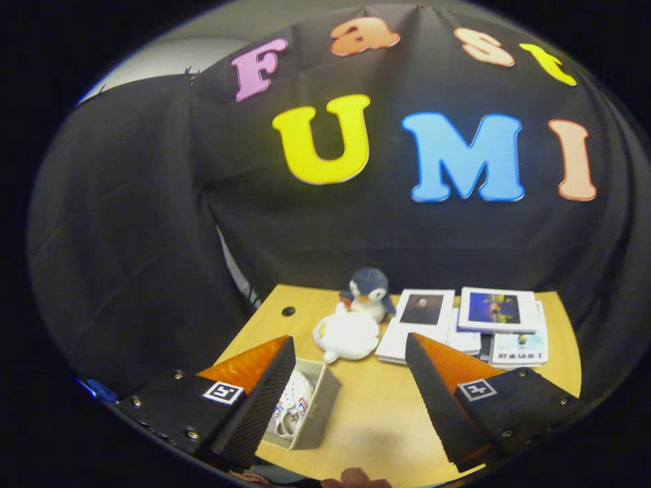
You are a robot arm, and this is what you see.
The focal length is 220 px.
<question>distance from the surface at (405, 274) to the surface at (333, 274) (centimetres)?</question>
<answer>The distance is about 28.4 cm.</answer>
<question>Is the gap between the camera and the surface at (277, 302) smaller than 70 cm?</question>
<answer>Nope.</answer>
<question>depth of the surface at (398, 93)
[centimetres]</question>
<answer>50.1 cm or so.</answer>
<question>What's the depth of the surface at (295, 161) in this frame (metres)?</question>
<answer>0.750 m or so.</answer>
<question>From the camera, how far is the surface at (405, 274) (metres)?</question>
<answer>The camera is 0.761 m from the surface at (405, 274).</answer>
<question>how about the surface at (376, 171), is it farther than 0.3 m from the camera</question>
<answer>Yep.</answer>
